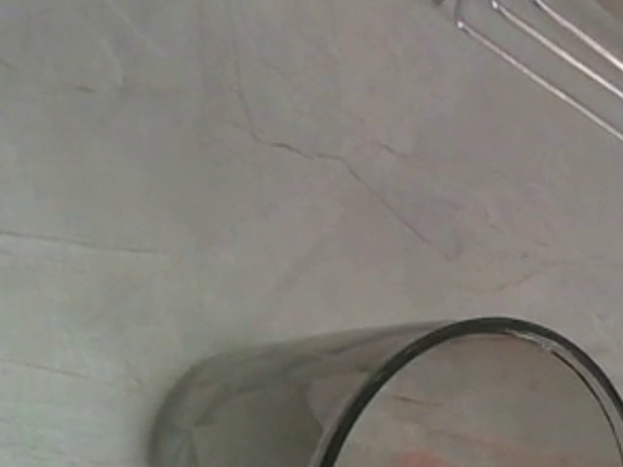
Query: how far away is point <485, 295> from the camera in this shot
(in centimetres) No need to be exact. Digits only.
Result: 33
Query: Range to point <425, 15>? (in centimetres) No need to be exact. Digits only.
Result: 33
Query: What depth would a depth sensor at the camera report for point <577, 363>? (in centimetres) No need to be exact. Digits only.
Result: 17
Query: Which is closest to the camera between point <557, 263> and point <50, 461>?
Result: point <50, 461>
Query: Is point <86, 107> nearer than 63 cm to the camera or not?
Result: yes
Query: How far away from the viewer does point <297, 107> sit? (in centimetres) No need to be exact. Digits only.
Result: 30
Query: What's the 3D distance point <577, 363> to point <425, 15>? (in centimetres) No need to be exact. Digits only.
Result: 20
